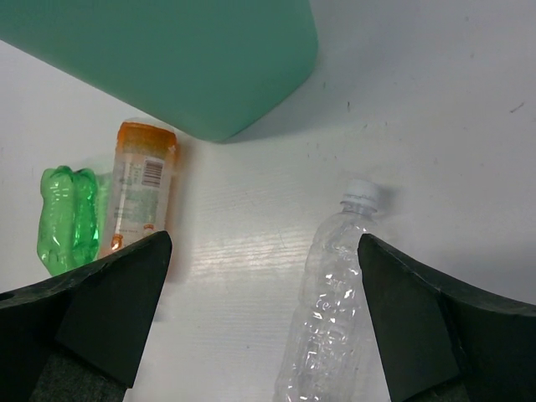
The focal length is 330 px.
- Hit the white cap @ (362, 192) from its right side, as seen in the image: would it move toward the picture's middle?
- yes
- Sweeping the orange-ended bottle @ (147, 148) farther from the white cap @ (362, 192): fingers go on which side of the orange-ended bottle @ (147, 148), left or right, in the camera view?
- right
